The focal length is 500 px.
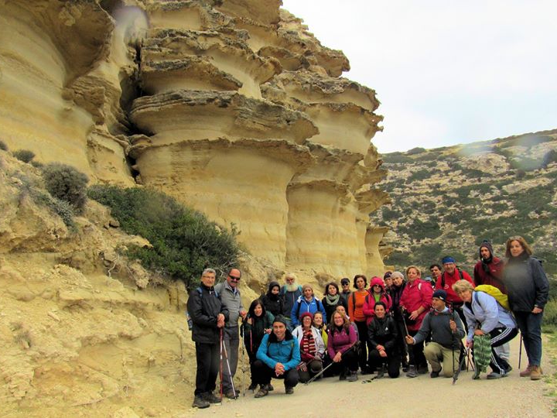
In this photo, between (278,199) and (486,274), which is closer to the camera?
(486,274)

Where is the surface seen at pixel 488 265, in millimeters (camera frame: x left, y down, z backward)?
(-2814, 762, -6812)

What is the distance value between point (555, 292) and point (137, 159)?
23110 mm

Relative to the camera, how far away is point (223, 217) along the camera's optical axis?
13651 mm

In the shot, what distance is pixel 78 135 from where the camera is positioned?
37.0 ft

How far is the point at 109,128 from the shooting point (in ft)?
44.7

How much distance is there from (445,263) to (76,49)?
854cm

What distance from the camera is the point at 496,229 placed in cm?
4132

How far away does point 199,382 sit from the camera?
20.3ft

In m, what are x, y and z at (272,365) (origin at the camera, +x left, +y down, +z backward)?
(0.08, 2.06, -6.61)

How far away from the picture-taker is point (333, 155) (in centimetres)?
1856

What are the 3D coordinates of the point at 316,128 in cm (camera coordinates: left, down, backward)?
(-122, -257, -1612)

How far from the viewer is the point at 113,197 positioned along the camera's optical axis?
32.2ft

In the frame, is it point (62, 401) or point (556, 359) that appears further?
point (556, 359)

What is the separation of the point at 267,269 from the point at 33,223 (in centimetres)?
615

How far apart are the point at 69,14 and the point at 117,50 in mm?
4441

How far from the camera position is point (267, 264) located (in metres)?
12.6

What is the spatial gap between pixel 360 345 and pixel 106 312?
3.79m

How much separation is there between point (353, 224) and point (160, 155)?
10.2 m

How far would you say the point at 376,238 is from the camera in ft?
91.3

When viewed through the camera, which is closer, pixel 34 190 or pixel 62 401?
pixel 62 401

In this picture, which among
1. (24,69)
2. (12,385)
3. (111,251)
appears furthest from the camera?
(24,69)

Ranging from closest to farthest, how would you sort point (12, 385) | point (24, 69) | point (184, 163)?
1. point (12, 385)
2. point (24, 69)
3. point (184, 163)
